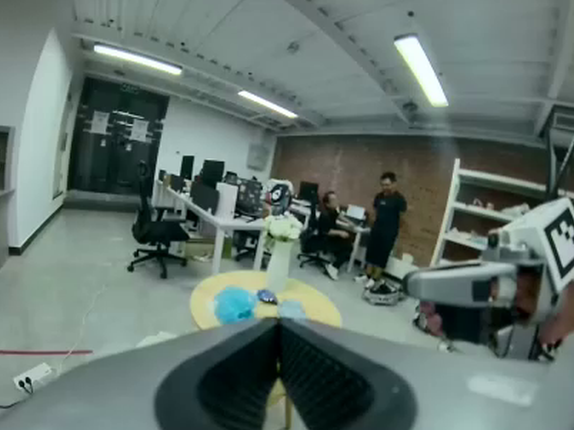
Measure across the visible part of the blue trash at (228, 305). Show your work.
Real span ≈ 13.8 cm
Edges: (214, 305), (256, 305)
Span in pixels = 256 - 214 = 42 px
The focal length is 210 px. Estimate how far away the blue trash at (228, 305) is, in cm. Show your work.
Distance from the camera = focal length * real span / span in pixels = 210 * 13.8 / 42 = 69.0 cm
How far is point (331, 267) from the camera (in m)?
3.198
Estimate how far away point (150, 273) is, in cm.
205.9
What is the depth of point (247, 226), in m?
1.990
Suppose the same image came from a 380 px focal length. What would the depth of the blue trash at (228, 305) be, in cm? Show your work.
Distance from the camera = focal length * real span / span in pixels = 380 * 13.8 / 42 = 124.9 cm
